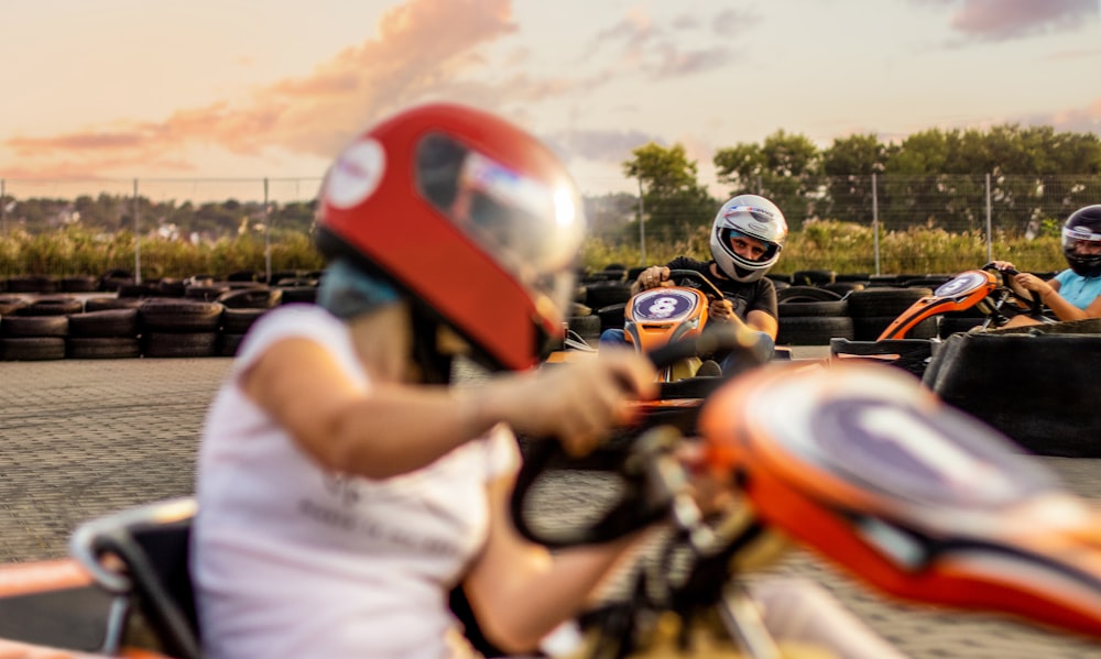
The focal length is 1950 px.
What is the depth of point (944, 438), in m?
2.033
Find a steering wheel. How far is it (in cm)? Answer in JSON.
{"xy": [628, 463], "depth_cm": 216.0}
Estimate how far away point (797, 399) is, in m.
2.055
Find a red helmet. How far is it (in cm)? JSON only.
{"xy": [460, 226], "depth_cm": 216.5}
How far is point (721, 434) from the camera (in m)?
2.045
